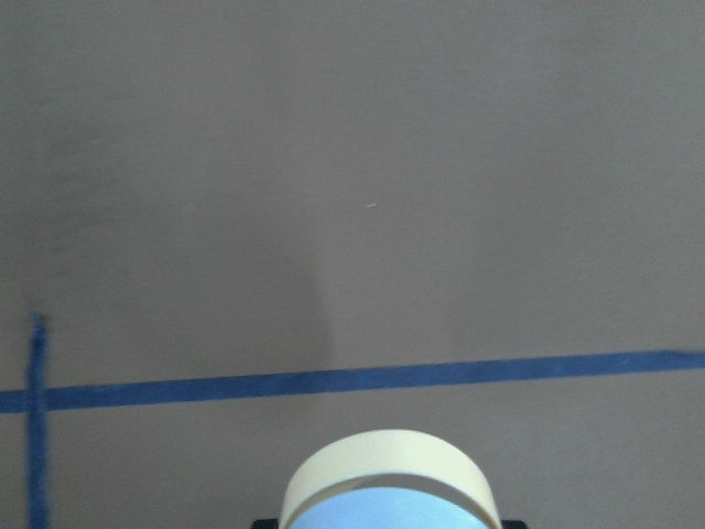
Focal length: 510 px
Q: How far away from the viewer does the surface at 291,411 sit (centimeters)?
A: 24.0 cm.
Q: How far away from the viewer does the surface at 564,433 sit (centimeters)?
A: 24.8 cm.
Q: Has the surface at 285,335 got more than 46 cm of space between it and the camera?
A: Nope.
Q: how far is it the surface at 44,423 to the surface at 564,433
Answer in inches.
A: 9.6 in.
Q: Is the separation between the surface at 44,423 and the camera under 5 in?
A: Nope.
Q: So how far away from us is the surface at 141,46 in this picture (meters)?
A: 0.235 m.
